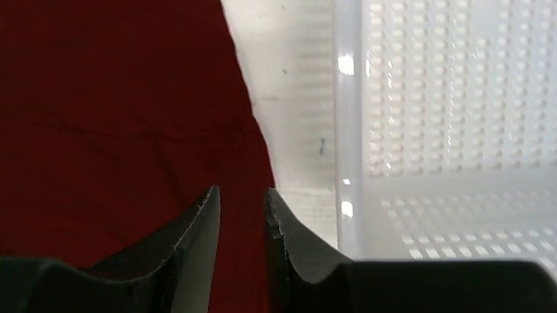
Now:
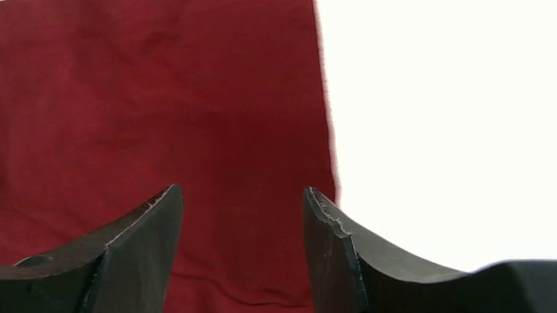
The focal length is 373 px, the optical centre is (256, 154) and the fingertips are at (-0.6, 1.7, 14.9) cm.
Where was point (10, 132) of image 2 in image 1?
out of view
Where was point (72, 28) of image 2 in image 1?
out of view
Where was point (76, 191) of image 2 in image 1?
[43, 88]
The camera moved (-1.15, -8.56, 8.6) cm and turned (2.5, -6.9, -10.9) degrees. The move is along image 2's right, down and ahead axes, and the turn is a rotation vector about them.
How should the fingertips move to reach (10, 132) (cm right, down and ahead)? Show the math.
Match in image 1: out of view, so can't triangulate
Depth by eye ≈ 21.1 cm
Right of the camera ≈ -14.1 cm
Down from the camera ≈ -1.3 cm
From the fingertips = (right, down, depth) − fingertips = (-14.1, -1.3, 21.1) − (-0.6, 1.7, 14.9) = (-13.5, -3.0, 6.2) cm
Is that point where the fingertips would close? no
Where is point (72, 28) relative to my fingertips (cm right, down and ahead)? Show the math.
Match in image 1: out of view, so can't triangulate
Depth by eye ≈ 19.6 cm
Right of the camera ≈ -9.8 cm
Down from the camera ≈ -6.7 cm
From the fingertips = (right, down, depth) − fingertips = (-9.8, -6.7, 19.6) − (-0.6, 1.7, 14.9) = (-9.2, -8.4, 4.7) cm
Is that point where the fingertips would close? no
